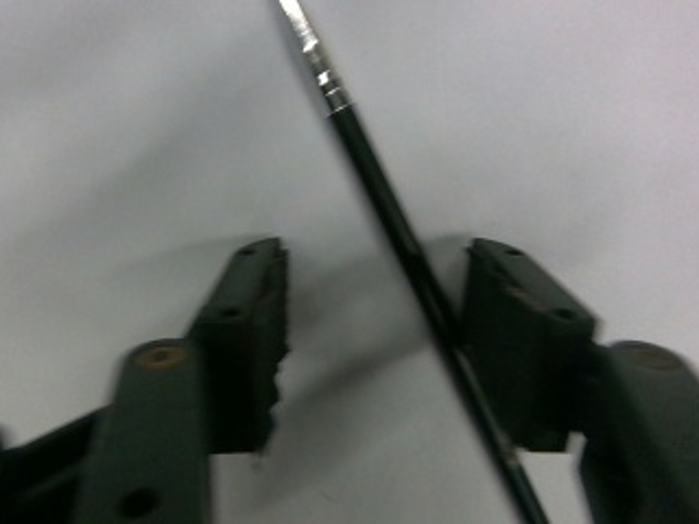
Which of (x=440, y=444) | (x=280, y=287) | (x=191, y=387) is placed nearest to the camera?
(x=191, y=387)

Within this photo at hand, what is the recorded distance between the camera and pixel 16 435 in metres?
0.108

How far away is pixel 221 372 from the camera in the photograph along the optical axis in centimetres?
6.9

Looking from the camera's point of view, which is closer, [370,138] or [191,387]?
[191,387]

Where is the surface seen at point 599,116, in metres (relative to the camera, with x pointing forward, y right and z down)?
(0.101, 0.052, -0.030)

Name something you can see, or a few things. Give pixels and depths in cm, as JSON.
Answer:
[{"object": "thin black brush", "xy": [400, 234], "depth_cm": 10.3}]

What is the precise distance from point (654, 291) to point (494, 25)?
0.068m

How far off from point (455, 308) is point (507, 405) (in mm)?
31

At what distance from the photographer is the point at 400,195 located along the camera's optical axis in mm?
102

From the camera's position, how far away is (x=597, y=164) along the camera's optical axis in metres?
0.103

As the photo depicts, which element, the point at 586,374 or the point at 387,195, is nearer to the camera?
the point at 586,374

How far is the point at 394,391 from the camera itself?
11.0 centimetres

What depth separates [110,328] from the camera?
0.344 ft

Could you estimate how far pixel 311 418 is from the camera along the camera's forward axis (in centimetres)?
11.0

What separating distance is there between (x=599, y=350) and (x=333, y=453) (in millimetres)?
68

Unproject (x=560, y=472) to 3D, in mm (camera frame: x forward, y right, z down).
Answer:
(114, 50, 50)

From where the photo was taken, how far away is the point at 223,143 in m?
0.099

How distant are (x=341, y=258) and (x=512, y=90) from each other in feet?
0.164
